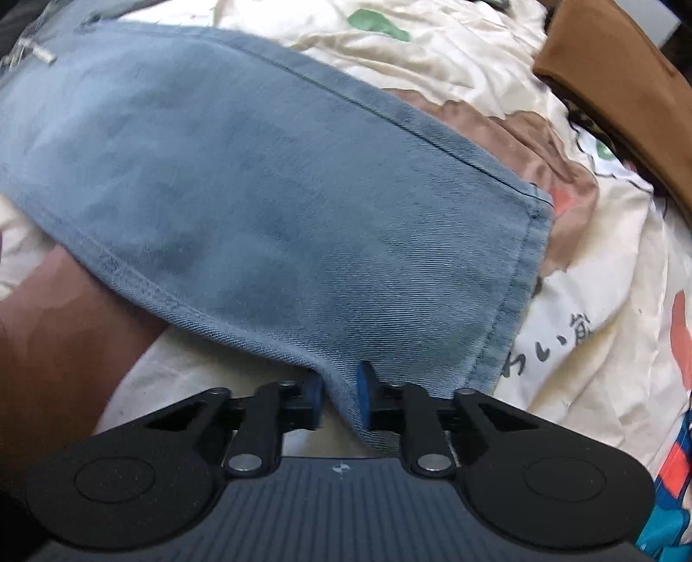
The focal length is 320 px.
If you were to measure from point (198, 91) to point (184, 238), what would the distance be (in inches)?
4.87

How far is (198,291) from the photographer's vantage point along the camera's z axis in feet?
0.507

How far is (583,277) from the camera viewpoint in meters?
0.170

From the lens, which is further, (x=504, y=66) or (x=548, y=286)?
(x=504, y=66)

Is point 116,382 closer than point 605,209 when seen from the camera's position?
Yes

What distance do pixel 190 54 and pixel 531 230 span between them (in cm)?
30.0

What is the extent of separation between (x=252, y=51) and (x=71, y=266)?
0.208 metres

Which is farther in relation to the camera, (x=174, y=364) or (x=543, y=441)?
(x=174, y=364)

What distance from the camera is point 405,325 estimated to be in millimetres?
160

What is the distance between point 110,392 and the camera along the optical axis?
13.6cm

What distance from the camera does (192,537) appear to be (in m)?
0.034

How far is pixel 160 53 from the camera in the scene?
200 mm

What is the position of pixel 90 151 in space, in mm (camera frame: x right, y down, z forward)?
(-191, -107, 171)

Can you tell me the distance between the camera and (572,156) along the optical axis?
193mm

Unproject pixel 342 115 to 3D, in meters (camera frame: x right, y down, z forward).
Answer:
(0.000, -0.116, 0.190)

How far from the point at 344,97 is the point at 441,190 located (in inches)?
3.72

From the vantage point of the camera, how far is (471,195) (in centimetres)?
18.2

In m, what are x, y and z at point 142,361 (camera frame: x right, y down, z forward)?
(-0.105, 0.037, 0.144)

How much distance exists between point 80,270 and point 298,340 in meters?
0.140

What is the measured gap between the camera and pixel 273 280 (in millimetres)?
160

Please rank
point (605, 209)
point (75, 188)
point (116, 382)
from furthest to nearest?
point (605, 209) > point (75, 188) > point (116, 382)

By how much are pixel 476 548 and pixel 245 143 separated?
0.210 m

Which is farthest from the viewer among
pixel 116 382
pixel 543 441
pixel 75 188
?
pixel 75 188
